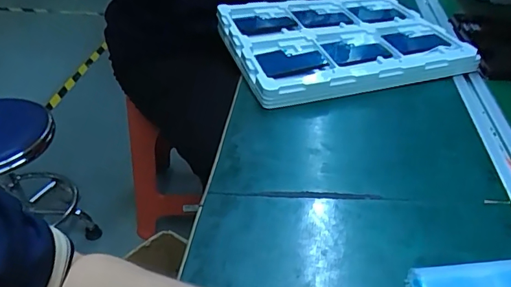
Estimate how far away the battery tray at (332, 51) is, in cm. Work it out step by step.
Opposite edges: (235, 62), (473, 46)
Real size ≈ 37.1 cm
Size in the image = √((473 − 235)² + (62 − 46)²) = 239 px
Focal length ≈ 440 px
Distance = focal length × real size / size in the image = 440 × 37.1 / 239 = 68.3 cm
